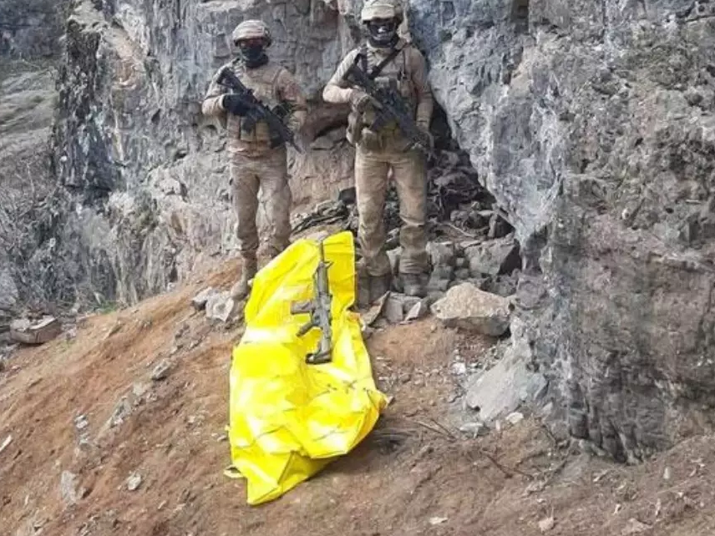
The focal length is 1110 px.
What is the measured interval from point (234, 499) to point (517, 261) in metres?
2.45

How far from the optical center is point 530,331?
503 cm

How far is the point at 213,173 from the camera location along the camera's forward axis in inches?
388

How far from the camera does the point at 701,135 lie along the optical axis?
3.78m

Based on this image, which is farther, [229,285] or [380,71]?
[229,285]

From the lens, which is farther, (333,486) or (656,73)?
(333,486)

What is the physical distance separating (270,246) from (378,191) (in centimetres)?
101

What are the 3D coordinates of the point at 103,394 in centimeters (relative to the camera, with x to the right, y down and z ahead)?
(-153, 77, 663)

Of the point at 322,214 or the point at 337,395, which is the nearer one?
the point at 337,395

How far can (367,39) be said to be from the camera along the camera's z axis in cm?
643

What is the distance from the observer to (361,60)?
6145mm

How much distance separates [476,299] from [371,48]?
1.53 m

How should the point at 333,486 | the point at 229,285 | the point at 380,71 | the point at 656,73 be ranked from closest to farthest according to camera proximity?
the point at 656,73, the point at 333,486, the point at 380,71, the point at 229,285

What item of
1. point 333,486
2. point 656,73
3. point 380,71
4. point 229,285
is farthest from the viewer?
point 229,285

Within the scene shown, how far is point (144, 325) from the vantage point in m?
7.70

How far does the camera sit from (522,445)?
4666mm

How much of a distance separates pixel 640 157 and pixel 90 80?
9156 mm

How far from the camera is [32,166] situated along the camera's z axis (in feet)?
55.1

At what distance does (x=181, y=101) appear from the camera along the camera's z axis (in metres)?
10.0

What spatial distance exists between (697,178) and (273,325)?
254 centimetres

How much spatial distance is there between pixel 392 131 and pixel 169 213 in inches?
181

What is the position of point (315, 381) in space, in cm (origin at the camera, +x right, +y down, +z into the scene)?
(-20, 55, 529)

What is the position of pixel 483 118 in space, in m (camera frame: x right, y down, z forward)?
(0.74, -0.88, 6.54)
